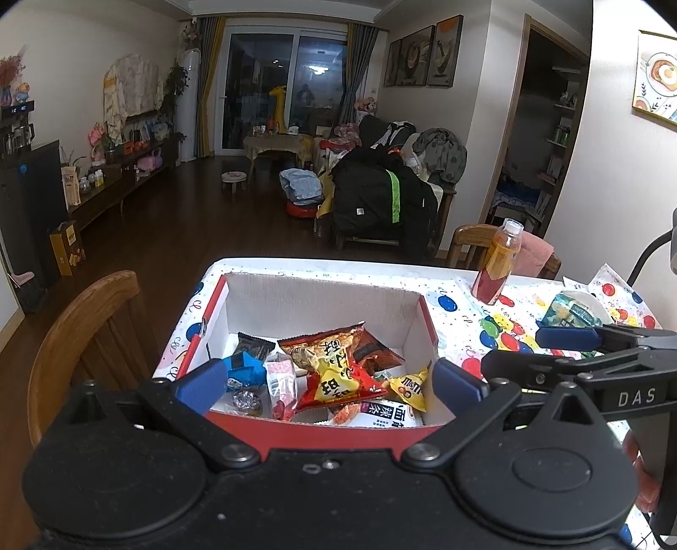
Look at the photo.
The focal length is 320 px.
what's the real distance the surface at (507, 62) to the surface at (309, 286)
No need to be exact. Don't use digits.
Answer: two thousand three hundred twenty-seven millimetres
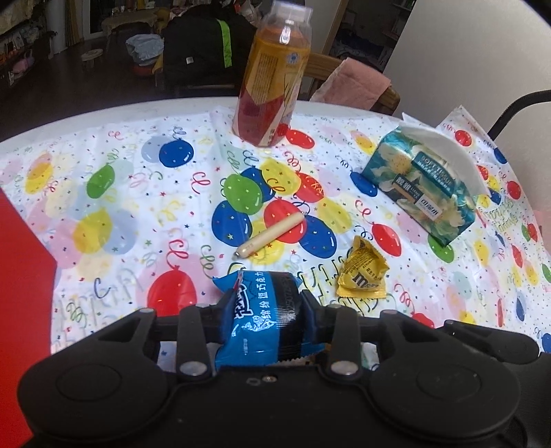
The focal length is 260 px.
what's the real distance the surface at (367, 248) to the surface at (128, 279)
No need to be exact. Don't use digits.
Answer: two hundred thirteen millimetres
